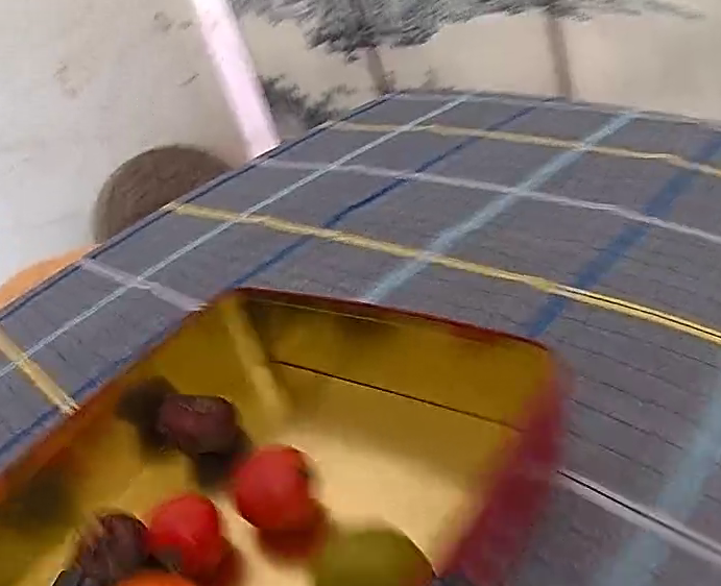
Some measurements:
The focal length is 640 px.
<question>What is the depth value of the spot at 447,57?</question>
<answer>52.1 inches</answer>
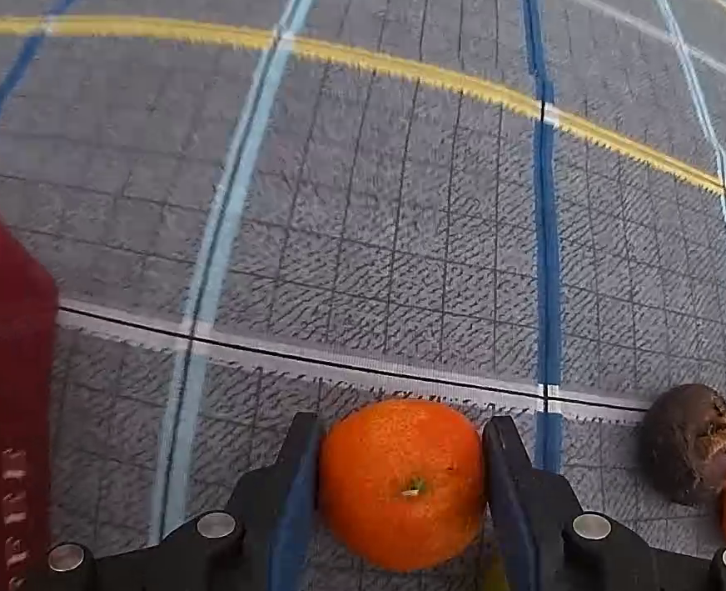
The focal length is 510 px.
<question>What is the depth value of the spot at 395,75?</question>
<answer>6.9 inches</answer>
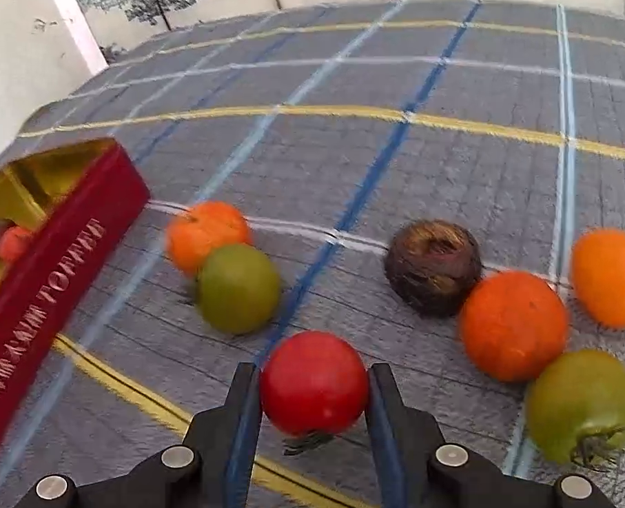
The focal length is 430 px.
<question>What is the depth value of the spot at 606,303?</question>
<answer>4.7 inches</answer>
